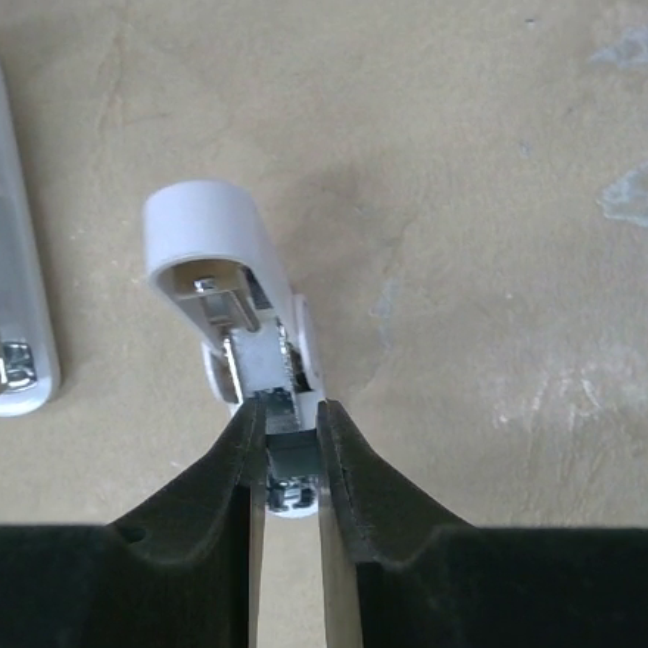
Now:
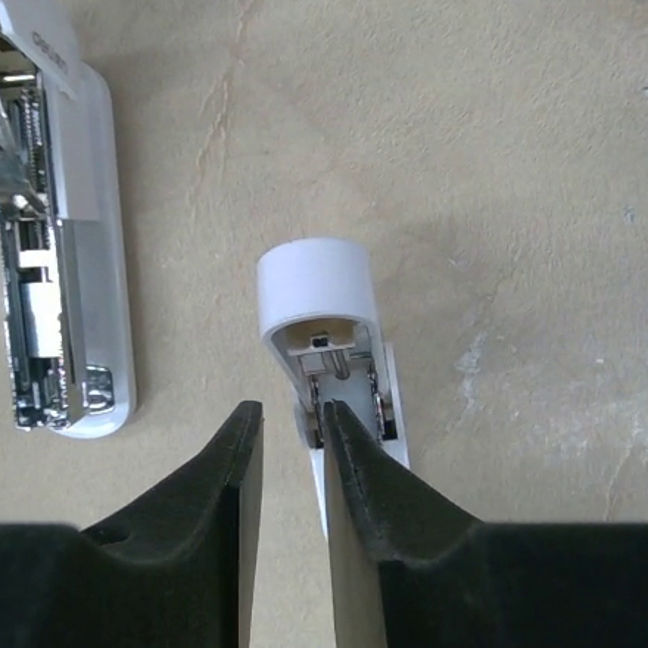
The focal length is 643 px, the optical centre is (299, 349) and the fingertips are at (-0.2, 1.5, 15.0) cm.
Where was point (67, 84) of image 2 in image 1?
out of view
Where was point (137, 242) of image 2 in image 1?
[45, 216]
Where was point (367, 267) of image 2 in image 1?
[250, 208]
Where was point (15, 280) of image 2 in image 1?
out of view
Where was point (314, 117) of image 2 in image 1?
[207, 75]
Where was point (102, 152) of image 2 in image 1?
out of view
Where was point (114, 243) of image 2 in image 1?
[19, 218]
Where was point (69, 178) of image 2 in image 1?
out of view
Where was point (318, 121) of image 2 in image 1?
[211, 79]
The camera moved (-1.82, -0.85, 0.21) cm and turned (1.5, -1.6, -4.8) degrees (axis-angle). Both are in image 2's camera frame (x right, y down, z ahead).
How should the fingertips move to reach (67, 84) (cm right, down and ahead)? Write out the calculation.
Match in image 1: out of view, so can't triangulate
Depth ≈ 15.1 cm
Right of the camera = (x − centre x) × depth / focal length = (67 − 299) × 15.1 / 643 = -5.4 cm
Down from the camera = (y − centre y) × depth / focal length = (84 − 349) × 15.1 / 643 = -6.2 cm
From the fingertips = (right, down, depth) − fingertips = (-5.4, -6.2, 15.1) − (-0.2, 1.5, 15.0) = (-5.2, -7.7, 0.1) cm
Would closing now pinch that exact spot? no
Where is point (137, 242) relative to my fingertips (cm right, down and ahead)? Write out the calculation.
Match in image 1: (45, 216)
Lens distortion: small
With the camera's turn undone = (45, 216) rotated by (-1.5, 1.6, 4.8) degrees = (78, 215)
Disparity in x = 78 − 137 = -59 px
Pixels from centre = 78 − 299 = -221 px
Depth = (focal length × move right − pixels from centre × move ahead) / disparity = (643 × (-1.82) − (-221) × 0.21) / (-59) = (-1170.26 − (-46.41)) / (-59) = -1123.85 / (-59) = 19.0 cm
Right of the camera = (x − centre x) × depth / focal length = (137 − 299) × 19.0 / 643 = -4.8 cm
Down from the camera = (y − centre y) × depth / focal length = (242 − 349) × 19.0 / 643 = -3.2 cm
From the fingertips = (right, down, depth) − fingertips = (-4.8, -3.2, 19.0) − (-0.2, 1.5, 15.0) = (-4.6, -4.7, 4.0) cm
Would closing now pinch that exact spot? no
